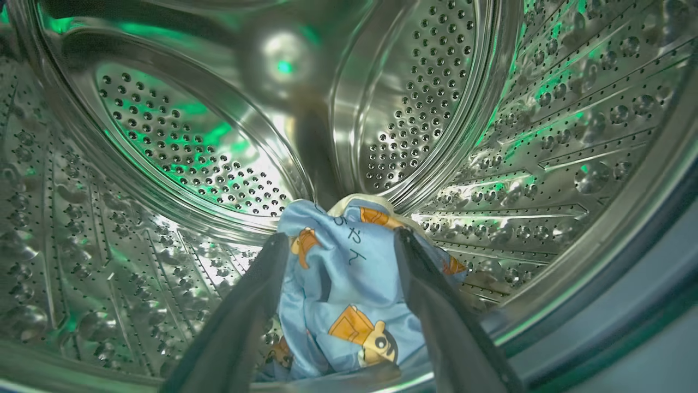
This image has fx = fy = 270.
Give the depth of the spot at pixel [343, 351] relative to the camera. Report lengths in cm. roughly 17.3 cm
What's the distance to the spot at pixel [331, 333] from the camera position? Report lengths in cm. roughly 17.4 cm
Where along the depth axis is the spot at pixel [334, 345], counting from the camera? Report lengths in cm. roughly 17.4 cm
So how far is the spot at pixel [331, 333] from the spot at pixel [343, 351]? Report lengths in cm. roughly 1.3 cm
